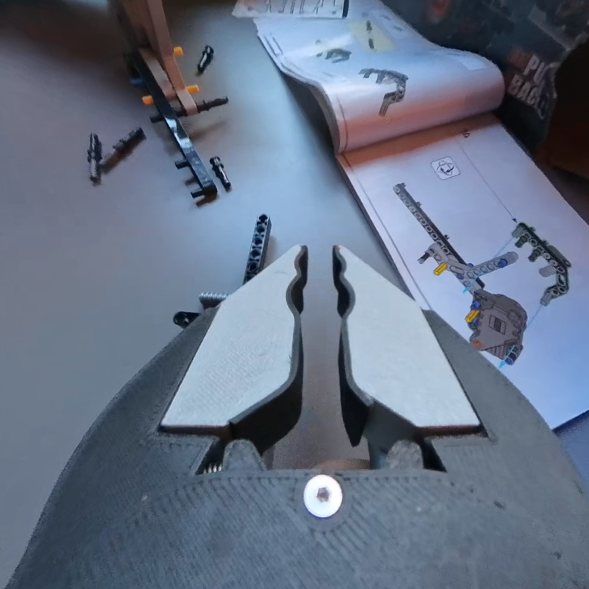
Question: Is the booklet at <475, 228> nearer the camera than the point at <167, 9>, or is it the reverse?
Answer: The booklet at <475, 228>

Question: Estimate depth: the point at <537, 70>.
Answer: 18.2 cm

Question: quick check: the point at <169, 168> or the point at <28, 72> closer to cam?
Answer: The point at <169, 168>

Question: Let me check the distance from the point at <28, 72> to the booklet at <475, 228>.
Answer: 37.1 cm

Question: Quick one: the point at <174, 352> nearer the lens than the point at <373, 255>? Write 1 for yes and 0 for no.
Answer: 1

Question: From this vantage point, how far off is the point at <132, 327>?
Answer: 18.5 cm

